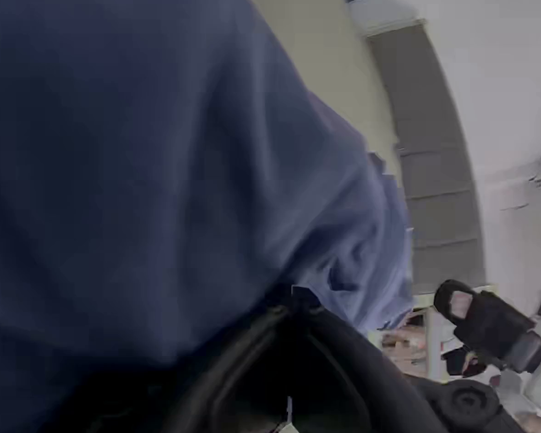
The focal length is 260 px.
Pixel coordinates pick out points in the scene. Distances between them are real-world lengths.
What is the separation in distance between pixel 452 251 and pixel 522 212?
4174mm

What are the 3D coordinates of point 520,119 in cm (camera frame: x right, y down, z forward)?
(239.1, -84.3, 157.6)

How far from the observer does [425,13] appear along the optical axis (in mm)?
815

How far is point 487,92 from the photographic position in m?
1.311

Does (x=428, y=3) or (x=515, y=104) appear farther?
(x=515, y=104)

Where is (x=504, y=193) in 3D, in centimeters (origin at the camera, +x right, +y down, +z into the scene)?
(385.8, -23.8, 312.2)

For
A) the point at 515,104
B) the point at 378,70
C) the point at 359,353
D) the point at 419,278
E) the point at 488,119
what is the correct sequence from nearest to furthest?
the point at 359,353 → the point at 419,278 → the point at 378,70 → the point at 515,104 → the point at 488,119

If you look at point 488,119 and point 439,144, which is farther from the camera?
point 488,119

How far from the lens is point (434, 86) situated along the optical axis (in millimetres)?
771

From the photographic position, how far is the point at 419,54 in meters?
0.807

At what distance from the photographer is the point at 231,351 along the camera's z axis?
75 millimetres

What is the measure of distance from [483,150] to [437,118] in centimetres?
254.4

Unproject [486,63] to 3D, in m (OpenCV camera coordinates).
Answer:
(1.343, -0.920, 1.033)

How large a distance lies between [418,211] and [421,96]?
442mm

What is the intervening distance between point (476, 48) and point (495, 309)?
1.628 m

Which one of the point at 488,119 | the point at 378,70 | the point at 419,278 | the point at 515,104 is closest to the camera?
the point at 419,278

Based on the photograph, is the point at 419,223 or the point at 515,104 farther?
the point at 515,104

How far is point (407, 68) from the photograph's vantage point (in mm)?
823

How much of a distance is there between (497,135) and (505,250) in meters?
2.317

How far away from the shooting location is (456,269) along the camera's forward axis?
2.243 ft

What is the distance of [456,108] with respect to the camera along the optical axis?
0.738 meters

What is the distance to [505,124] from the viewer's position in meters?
1.702
